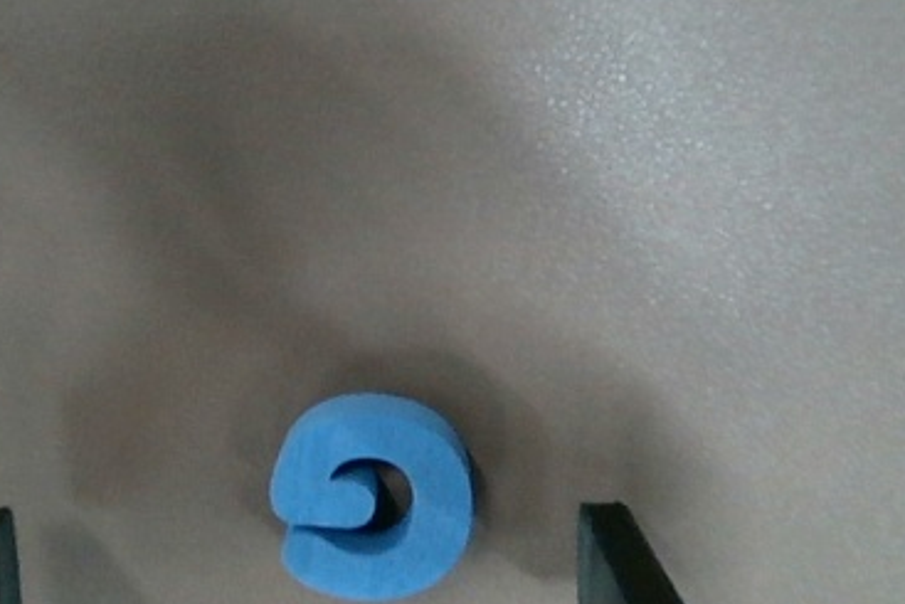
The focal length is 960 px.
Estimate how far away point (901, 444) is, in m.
0.148
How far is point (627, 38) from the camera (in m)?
0.141
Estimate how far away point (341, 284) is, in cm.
14.8
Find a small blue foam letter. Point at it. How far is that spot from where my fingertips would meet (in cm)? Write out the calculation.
Where the fingertips would meet: at (299, 521), depth ≈ 16.4 cm
Small blue foam letter: at (339, 447), depth ≈ 14.4 cm
Forward = object depth - fingertip depth = 14.4 - 16.4 = -2.0 cm
Right of the fingertips ≈ 0.7 cm
Down from the fingertips ≈ -1.8 cm
Straight-line distance = √(forward² + right² + down²) = √((-2.0)² + 0.7² + (-1.8)²) = 2.8 cm
